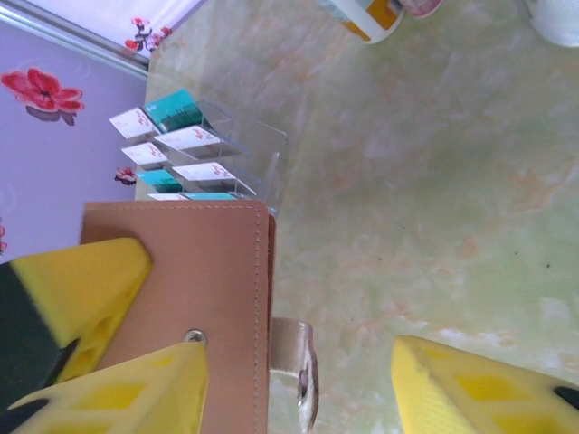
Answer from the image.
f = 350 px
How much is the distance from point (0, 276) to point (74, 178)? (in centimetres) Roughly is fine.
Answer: 60 cm
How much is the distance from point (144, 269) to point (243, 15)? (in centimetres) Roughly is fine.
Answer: 43 cm
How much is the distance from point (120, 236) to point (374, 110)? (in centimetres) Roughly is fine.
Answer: 23 cm
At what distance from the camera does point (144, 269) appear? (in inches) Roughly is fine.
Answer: 5 in
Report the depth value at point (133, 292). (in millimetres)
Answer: 128 mm
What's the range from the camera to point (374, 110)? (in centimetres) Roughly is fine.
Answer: 29 cm
